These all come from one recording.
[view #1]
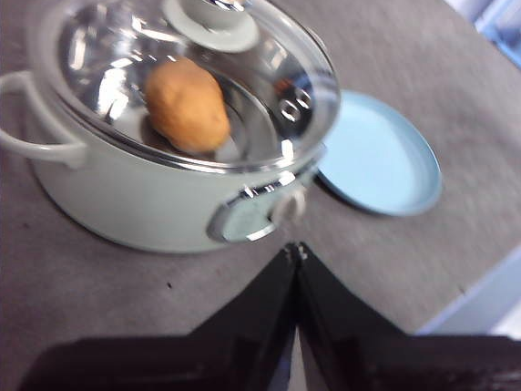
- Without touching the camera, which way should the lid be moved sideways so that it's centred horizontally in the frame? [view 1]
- Right.
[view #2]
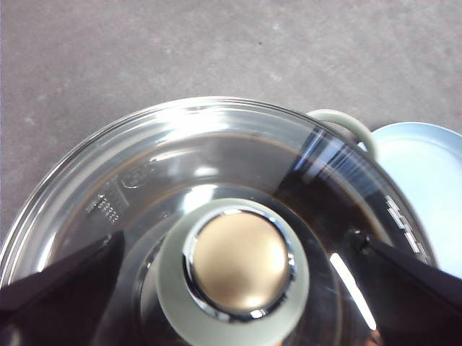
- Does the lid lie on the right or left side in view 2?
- Right.
